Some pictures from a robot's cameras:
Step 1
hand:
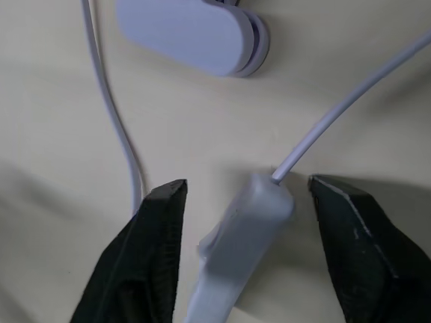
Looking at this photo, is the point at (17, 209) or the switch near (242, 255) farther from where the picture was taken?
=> The point at (17, 209) is the farther one.
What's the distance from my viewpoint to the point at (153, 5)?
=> Maybe 12.1 centimeters.
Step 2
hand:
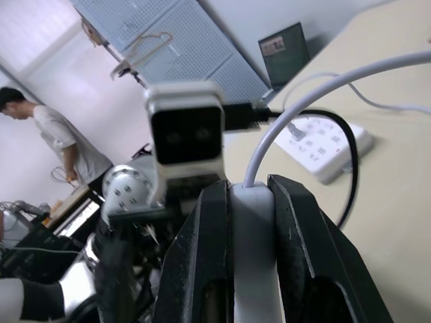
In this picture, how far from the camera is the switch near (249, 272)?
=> The depth is 8.7 centimeters.
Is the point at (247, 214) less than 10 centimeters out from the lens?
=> Yes.
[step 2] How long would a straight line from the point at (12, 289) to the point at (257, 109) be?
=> Just about 29.7 centimeters.
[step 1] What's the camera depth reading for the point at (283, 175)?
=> 9.6 centimeters, roughly.
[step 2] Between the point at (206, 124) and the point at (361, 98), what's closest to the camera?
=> Closer: the point at (206, 124)
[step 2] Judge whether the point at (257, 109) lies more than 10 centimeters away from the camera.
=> Yes.
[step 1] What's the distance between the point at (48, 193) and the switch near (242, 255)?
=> About 15.4 centimeters apart.
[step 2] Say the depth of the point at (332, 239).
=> Roughly 6.5 centimeters.
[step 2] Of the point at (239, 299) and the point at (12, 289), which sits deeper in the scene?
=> The point at (12, 289) is more distant.
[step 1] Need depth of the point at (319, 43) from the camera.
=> It's 10.6 centimeters away.
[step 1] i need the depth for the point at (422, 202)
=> 9.0 centimeters from the camera.
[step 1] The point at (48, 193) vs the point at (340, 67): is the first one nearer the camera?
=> No.
